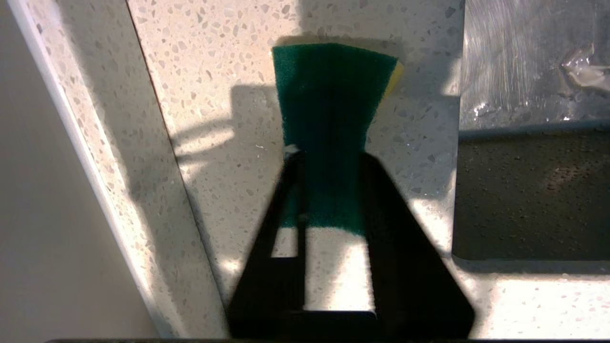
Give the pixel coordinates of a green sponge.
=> column 334, row 95
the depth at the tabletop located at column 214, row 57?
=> 0.165 meters
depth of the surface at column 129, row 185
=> 0.155 meters
